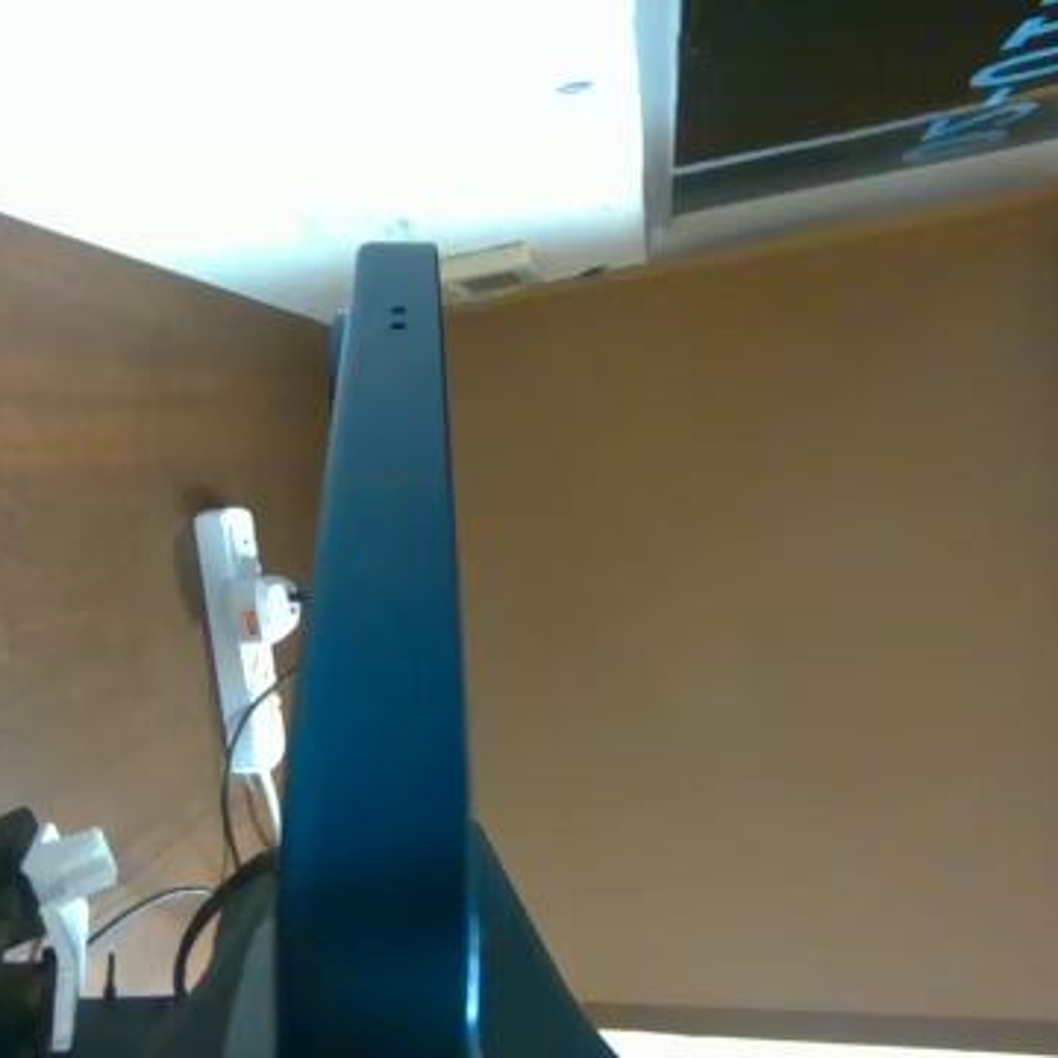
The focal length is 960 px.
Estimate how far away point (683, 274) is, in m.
1.027
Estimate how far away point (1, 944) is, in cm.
34.4
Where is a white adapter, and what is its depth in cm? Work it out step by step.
Pixel: (254, 606)
Opposite edges: (239, 510), (275, 769)
Span in the image = sqrt((275 - 239)^2 + (769 - 510)^2) = 261 px
Real span ≈ 20.8 cm
Depth = focal length * real span / span in the image = 960 * 20.8 / 261 = 76.5 cm
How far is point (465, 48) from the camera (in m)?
0.428
